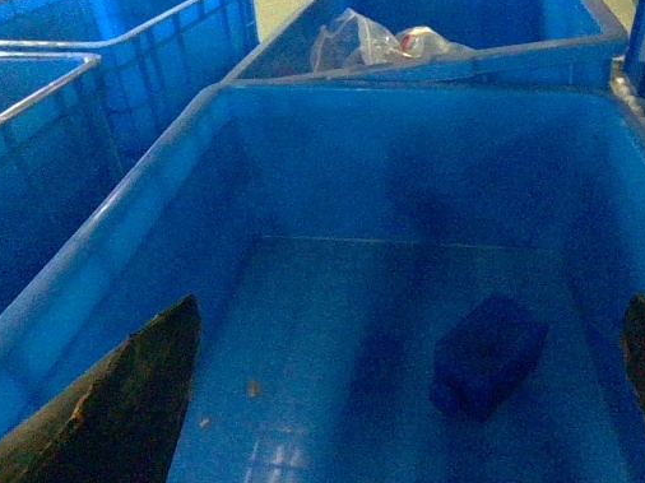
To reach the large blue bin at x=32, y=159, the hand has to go left.
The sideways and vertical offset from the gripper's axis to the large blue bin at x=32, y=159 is 0.28 meters left and 0.11 meters down.
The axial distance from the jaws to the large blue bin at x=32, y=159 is 0.31 meters.
